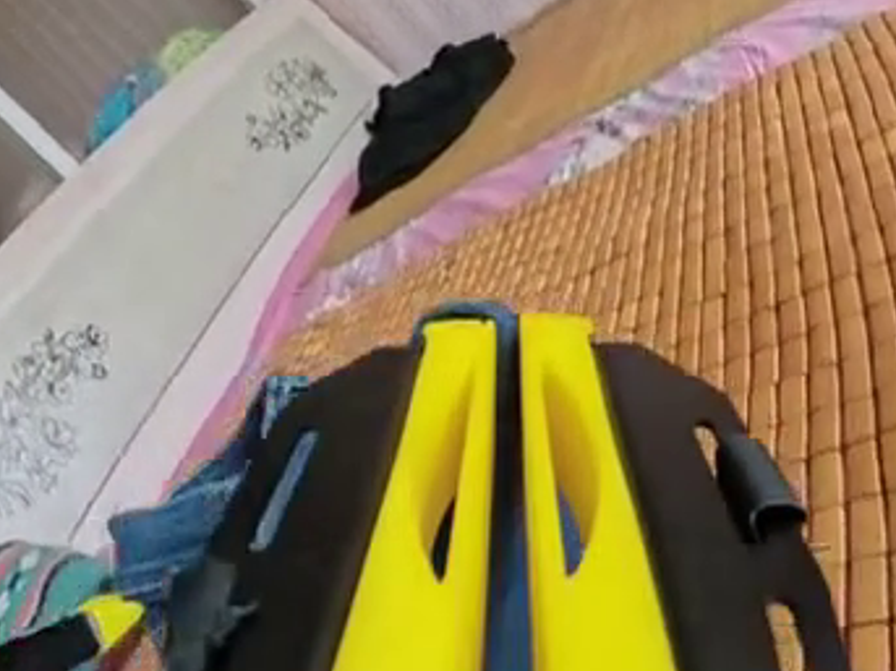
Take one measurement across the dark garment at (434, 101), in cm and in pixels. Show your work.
True span ≈ 50.9 cm
Edge pixels: (358, 172), (502, 39)
Apparent span = √((502 − 358)² + (172 − 39)²) = 196 px
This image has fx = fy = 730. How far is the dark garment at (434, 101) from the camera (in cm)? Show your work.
Depth = focal length × true span / apparent span = 730 × 50.9 / 196 = 189.6 cm
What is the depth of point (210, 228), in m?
1.63
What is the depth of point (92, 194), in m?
1.45
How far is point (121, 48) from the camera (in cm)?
180.7
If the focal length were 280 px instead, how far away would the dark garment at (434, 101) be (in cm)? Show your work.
Depth = focal length × true span / apparent span = 280 × 50.9 / 196 = 72.7 cm
